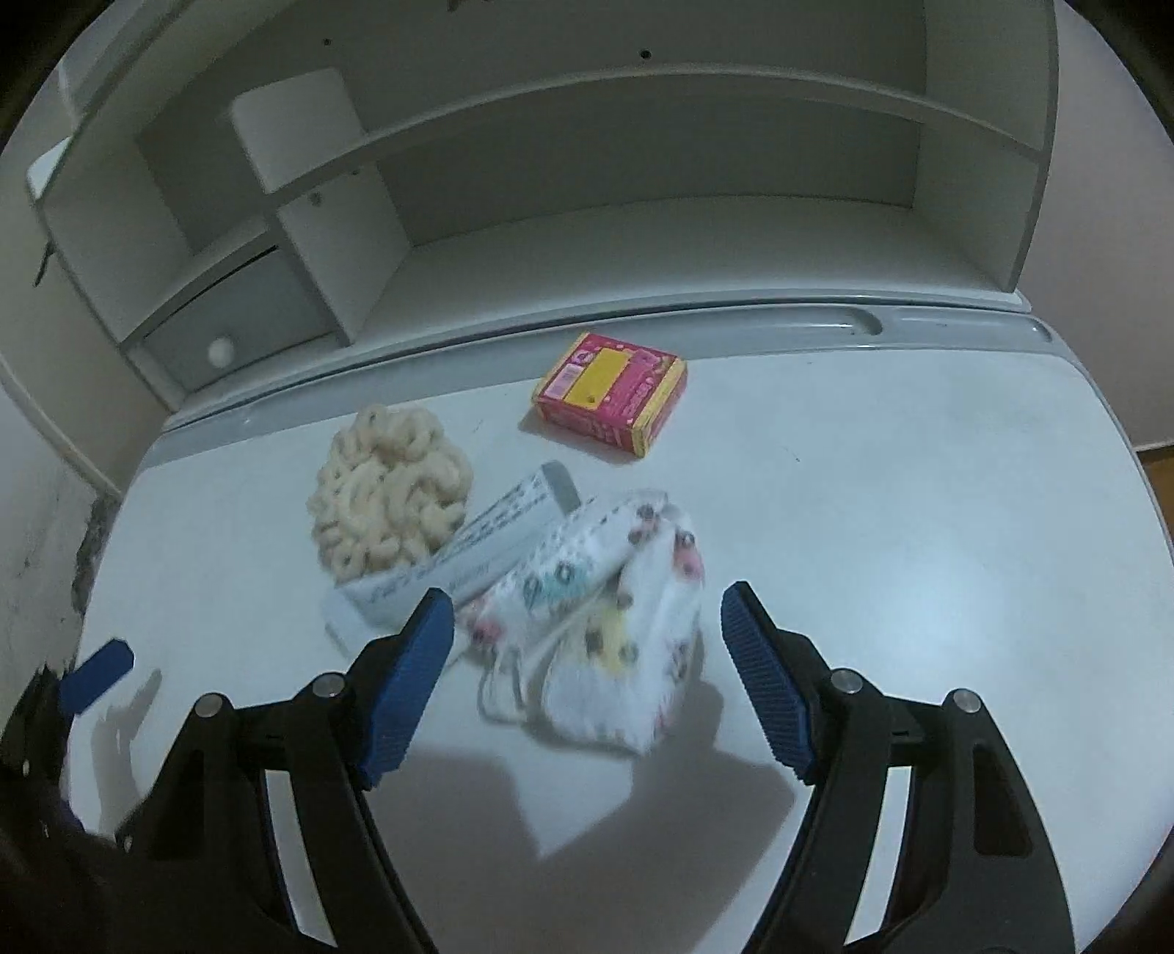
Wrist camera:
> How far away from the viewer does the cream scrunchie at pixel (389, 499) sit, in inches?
6.2 in
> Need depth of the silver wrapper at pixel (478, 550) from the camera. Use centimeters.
15.4 cm
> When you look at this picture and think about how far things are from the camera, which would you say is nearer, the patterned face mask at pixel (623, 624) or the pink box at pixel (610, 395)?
The patterned face mask
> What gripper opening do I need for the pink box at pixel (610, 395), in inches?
2.1 in
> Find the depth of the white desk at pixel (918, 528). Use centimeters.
13.6 cm
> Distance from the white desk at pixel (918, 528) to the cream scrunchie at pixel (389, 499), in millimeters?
199 mm
